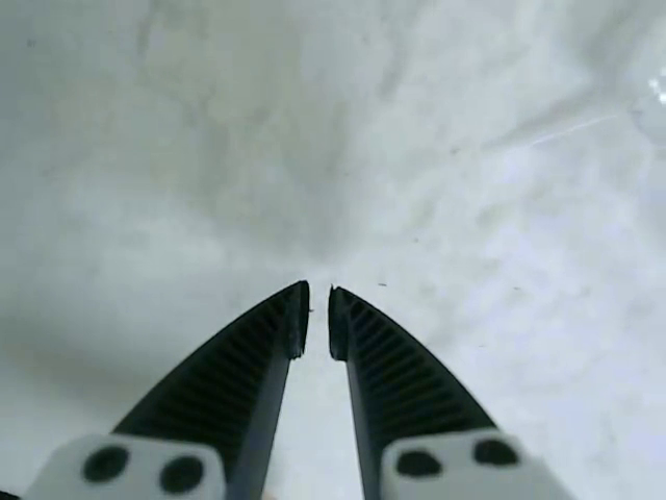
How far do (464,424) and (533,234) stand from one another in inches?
2.54

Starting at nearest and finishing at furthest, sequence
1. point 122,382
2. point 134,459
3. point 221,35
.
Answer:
point 134,459 → point 221,35 → point 122,382

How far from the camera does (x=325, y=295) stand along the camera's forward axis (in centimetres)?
14.3

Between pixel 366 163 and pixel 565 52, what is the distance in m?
0.053

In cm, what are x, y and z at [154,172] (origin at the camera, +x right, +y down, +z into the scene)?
(-5.1, -2.1, 12.8)

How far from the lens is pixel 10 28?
11.4 centimetres

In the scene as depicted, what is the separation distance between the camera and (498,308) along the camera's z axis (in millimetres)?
141

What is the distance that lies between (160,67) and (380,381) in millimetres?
92

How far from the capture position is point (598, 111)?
4.56 inches

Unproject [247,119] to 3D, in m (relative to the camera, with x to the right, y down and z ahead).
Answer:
(-0.024, -0.034, 0.121)

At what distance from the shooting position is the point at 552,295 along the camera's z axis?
0.454ft

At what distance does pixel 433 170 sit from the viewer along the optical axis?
0.407 feet

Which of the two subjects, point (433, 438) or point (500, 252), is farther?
point (500, 252)

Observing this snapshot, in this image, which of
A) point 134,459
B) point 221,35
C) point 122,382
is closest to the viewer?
point 134,459

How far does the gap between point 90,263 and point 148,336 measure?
29 mm

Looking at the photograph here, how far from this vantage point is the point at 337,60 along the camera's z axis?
0.114m

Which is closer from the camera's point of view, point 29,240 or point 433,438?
point 433,438

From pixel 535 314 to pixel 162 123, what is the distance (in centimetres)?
11.8

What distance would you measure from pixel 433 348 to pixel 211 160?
0.287 ft

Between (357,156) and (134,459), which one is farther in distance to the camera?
(357,156)

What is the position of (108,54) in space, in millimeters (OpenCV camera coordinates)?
(-57, -48, 116)

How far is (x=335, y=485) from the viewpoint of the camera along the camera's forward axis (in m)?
0.177

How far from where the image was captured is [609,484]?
6.74 inches
